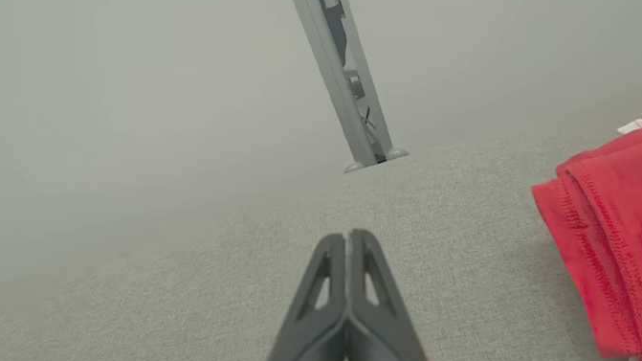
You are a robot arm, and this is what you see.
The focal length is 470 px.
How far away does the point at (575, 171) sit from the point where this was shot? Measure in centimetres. Around 25.7 cm.
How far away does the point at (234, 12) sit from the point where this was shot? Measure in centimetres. Around 72.6 cm.
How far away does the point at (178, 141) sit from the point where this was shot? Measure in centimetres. Around 82.0 cm.
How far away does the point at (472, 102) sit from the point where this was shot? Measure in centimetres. Around 75.8 cm.
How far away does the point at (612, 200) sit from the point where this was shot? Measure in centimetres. Around 23.9 cm.
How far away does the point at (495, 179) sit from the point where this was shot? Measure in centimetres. Around 39.1 cm.
